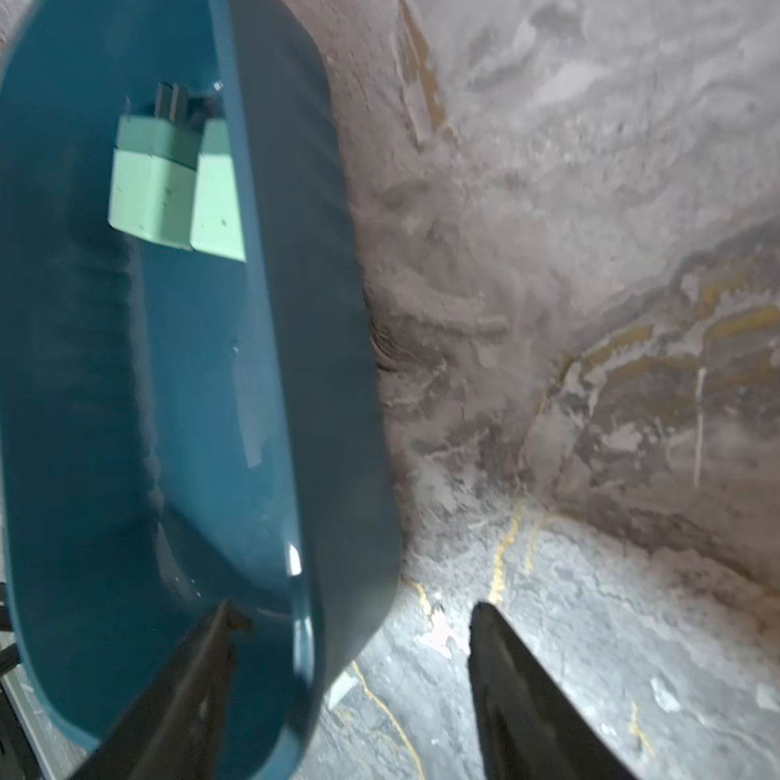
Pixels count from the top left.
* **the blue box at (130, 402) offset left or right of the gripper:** 12cm to the left
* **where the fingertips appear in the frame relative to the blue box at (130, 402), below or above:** below
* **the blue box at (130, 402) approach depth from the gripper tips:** 13cm
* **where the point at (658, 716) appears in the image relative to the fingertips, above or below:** below
